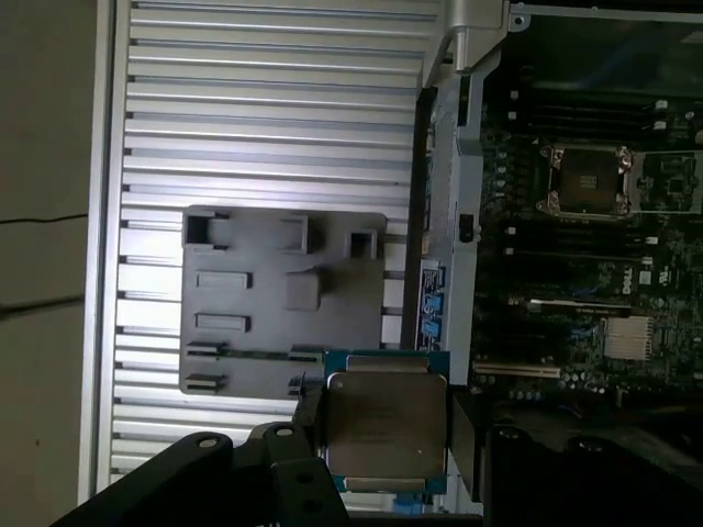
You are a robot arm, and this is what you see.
Q1. Tell me the distance from the camera to point x=28, y=192.
A. 69.6 centimetres
B. 134.1 centimetres
A1. B. 134.1 centimetres

Q2. Tell me the distance from the camera to the cpu at x=385, y=422.
A. 22.5 centimetres
B. 15.6 centimetres
A2. B. 15.6 centimetres

Q3. Tell me the distance from the camera to point x=33, y=253.
A. 238.8 centimetres
B. 76.2 centimetres
C. 134.8 centimetres
A3. C. 134.8 centimetres

Q4. Tell me the distance from the camera to point x=156, y=82.
A. 47.3 centimetres
B. 74.8 centimetres
A4. A. 47.3 centimetres

Q5. Tell me the distance from the camera to point x=243, y=458.
A. 2.6 centimetres
B. 21.3 centimetres
C. 5.2 centimetres
D. 10.6 centimetres
A5. D. 10.6 centimetres

